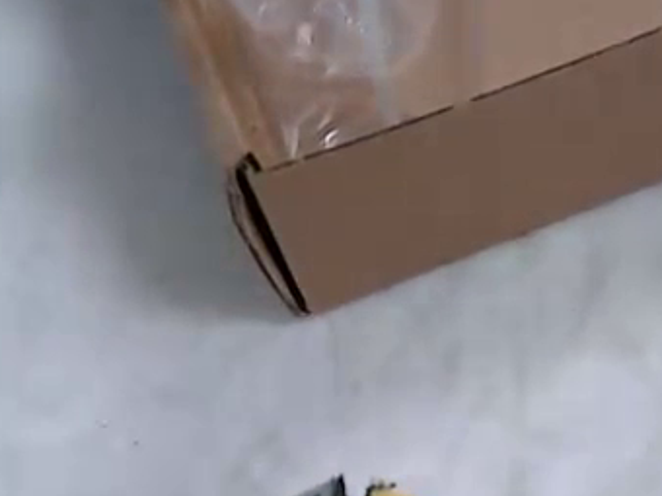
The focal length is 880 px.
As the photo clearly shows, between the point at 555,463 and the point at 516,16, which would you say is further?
the point at 516,16

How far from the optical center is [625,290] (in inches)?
7.18

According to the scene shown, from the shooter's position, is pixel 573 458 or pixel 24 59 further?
pixel 24 59

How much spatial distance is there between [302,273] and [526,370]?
5.1cm

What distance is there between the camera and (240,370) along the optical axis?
7.72 inches

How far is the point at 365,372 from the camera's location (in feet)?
0.62

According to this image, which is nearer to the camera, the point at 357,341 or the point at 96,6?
the point at 357,341

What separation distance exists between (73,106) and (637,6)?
0.15 meters

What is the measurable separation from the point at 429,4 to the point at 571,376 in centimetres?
10.9

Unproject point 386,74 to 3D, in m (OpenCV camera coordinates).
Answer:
(0.014, -0.043, 0.225)

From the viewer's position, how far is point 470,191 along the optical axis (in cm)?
17.7

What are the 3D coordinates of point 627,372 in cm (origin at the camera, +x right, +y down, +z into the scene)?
(6.1, 2.5, 17.4)

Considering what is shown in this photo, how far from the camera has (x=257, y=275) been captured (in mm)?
209

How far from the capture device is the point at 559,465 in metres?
0.17

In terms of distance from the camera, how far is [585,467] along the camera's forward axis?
16.7 centimetres

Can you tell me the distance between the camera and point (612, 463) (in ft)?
0.54

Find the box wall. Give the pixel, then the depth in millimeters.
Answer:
(602,141), 179 millimeters
